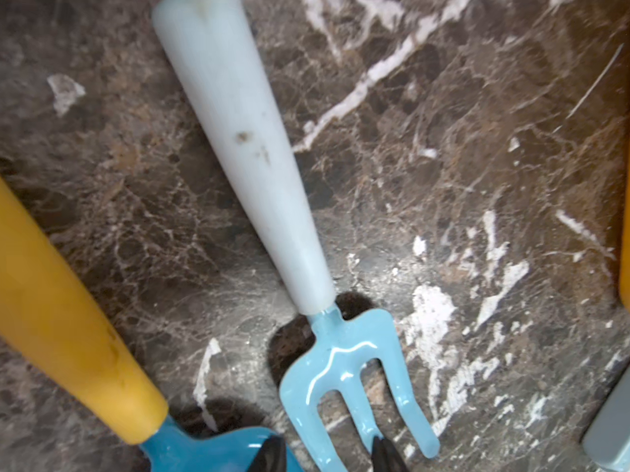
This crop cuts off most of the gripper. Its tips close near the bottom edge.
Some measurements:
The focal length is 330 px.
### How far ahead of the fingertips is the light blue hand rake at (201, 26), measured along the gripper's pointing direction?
Only counting the approach direction, the light blue hand rake at (201, 26) is forward of the fingertip plane by 4.3 cm.

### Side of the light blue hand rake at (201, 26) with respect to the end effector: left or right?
Compared with the jaws, the light blue hand rake at (201, 26) is off to the left.

